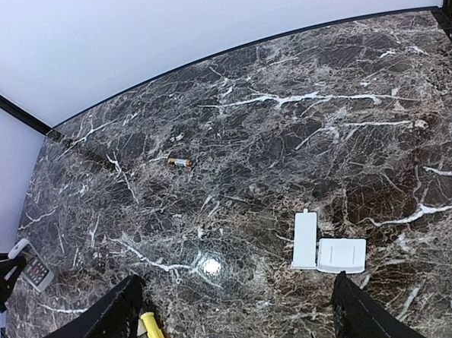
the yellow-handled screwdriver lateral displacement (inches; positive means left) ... 4.1
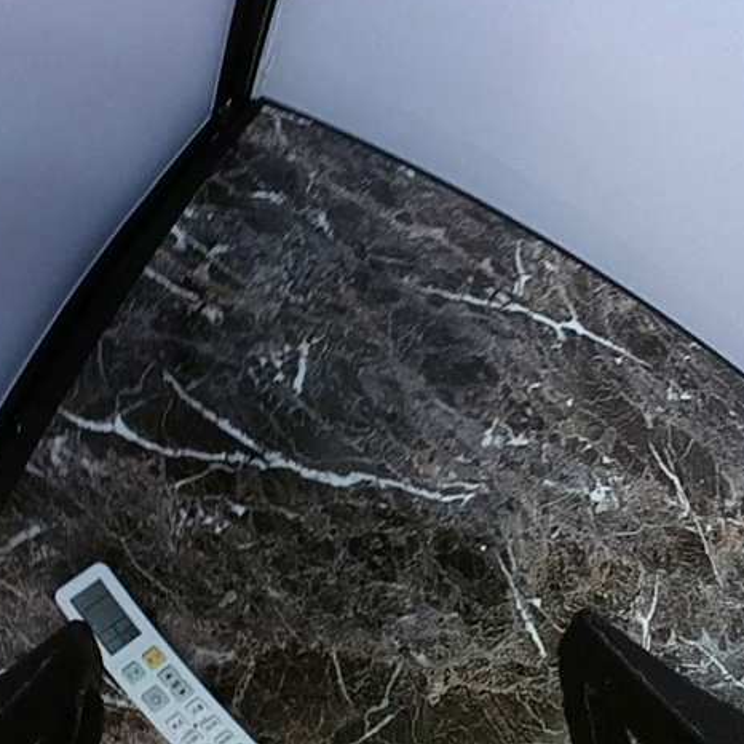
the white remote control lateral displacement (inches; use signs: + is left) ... 3.9
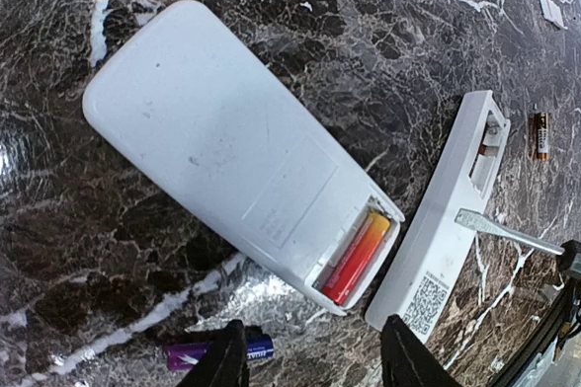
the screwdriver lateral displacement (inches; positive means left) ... -3.7
